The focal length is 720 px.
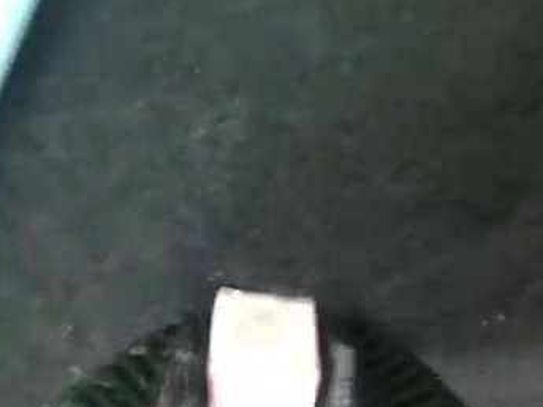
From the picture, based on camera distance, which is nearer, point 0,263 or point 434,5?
point 434,5

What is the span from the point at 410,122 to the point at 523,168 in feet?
0.055

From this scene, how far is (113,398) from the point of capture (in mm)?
106

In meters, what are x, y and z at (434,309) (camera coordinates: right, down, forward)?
(0.026, 0.017, 0.115)

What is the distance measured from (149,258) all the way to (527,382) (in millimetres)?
68

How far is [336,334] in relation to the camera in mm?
119

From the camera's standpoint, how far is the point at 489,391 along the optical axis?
12.7 centimetres

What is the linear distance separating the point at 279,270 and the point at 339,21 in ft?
0.138

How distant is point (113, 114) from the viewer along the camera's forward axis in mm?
98

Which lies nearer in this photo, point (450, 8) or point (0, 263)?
point (450, 8)

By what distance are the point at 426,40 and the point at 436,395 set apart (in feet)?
0.169

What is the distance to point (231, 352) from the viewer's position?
0.113 metres

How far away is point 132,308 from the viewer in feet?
0.399

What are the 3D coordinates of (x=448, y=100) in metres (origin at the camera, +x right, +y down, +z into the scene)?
(0.022, -0.013, 0.092)

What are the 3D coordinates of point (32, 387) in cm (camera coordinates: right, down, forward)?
(-4.7, 3.6, 13.9)

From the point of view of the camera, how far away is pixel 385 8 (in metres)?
0.085

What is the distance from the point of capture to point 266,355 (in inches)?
4.45

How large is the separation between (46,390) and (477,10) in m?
0.105

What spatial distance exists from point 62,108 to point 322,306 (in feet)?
0.167

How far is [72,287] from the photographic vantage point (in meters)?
0.120
